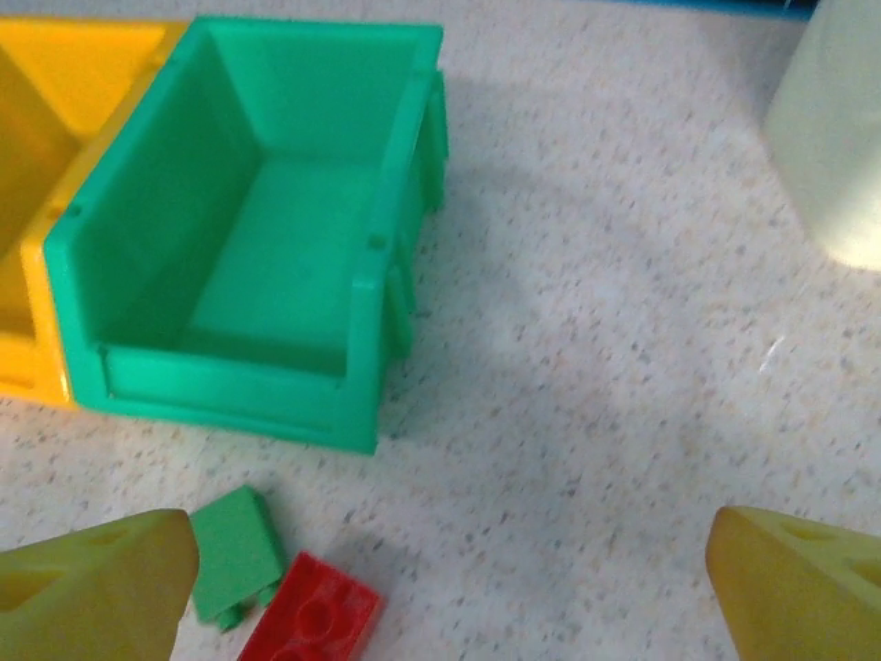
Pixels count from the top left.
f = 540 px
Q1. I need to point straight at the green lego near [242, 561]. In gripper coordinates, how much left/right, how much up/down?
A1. 2.9 in left / 3.3 in down

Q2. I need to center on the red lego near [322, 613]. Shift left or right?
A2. Left

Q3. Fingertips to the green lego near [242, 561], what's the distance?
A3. 5.1 in

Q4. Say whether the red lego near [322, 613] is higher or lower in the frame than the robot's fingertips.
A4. Lower

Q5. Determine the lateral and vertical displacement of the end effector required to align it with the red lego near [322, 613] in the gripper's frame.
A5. 1.6 in left / 3.5 in down

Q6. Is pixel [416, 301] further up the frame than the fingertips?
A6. Yes

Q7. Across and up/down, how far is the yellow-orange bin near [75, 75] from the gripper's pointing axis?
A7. 7.6 in left / 2.8 in up

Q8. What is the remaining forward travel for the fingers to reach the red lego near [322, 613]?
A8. 2.0 in

